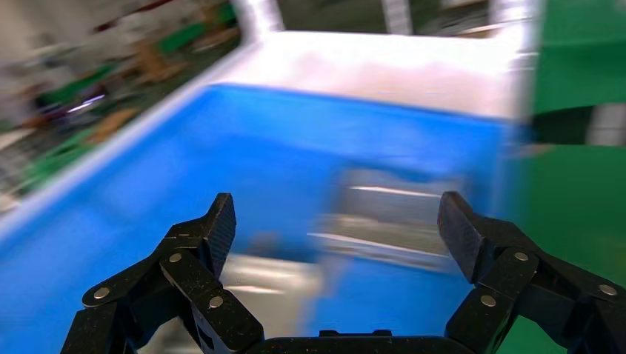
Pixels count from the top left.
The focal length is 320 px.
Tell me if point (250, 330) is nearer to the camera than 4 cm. no
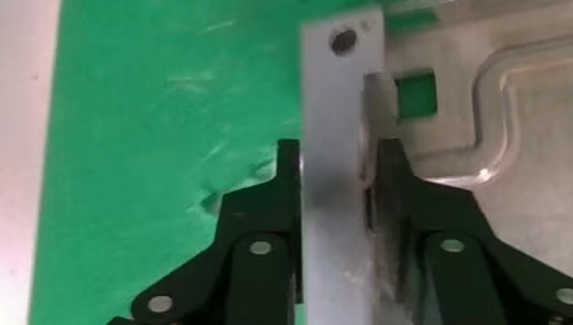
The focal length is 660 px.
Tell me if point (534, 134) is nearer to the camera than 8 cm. no
